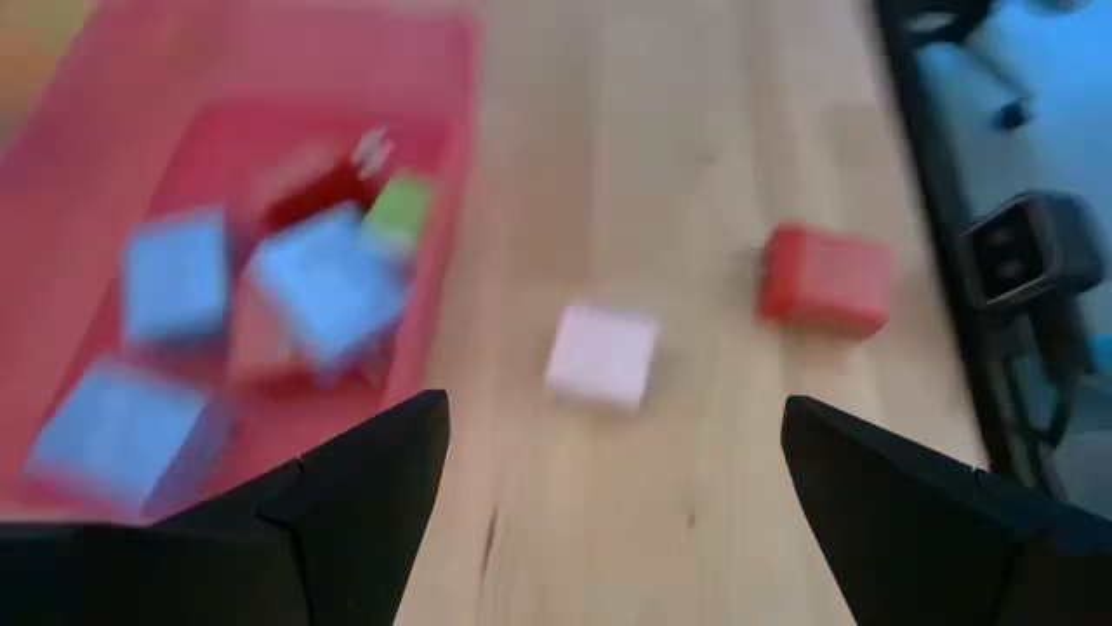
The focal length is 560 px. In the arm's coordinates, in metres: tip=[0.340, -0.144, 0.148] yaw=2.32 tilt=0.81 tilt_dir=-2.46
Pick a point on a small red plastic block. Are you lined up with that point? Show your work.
Small red plastic block: pixel (827, 270)
Where the gripper would land if lowered vertically: (562, 517)
Offset right in the image ≈ 0.128 m
Offset up in the image ≈ 0.111 m
Image right, in the arm's axes = (cos(yaw), sin(yaw)) = (cos(2.32), sin(2.32)) = (-0.681, 0.732)
Image up, in the arm's axes = (-sin(yaw), cos(yaw)) = (-0.732, -0.681)
Move = offset right · image right + offset up · image up = 0.128 · (-0.681, 0.732) + 0.111 · (-0.732, -0.681) = (-0.168, 0.018) m
Goal = tip + move = (0.340, -0.144) + (-0.168, 0.018) = (0.172, -0.126) m
Distance to move = √((-0.168)² + 0.018²) = 0.169 m
Lined up (within 0.02 m)? 0.169 ≥ 0.02, so no
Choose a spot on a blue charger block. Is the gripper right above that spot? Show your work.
Blue charger block: pixel (179, 249)
Where the gripper would land if lowered vertically: (562, 517)
Offset right in the image ≈ -0.183 m
Offset up in the image ≈ 0.117 m
Image right, in the arm's axes = (cos(yaw), sin(yaw)) = (cos(2.32), sin(2.32)) = (-0.681, 0.732)
Image up, in the arm's axes = (-sin(yaw), cos(yaw)) = (-0.732, -0.681)
Move = offset right · image right + offset up · image up = -0.183 · (-0.681, 0.732) + 0.117 · (-0.732, -0.681) = (0.039, -0.214) m
Goal = tip + move = (0.340, -0.144) + (0.039, -0.214) = (0.379, -0.358) m
Distance to move = √(0.039² + (-0.214)²) = 0.218 m
Lined up (within 0.02 m)? 0.218 ≥ 0.02, so no
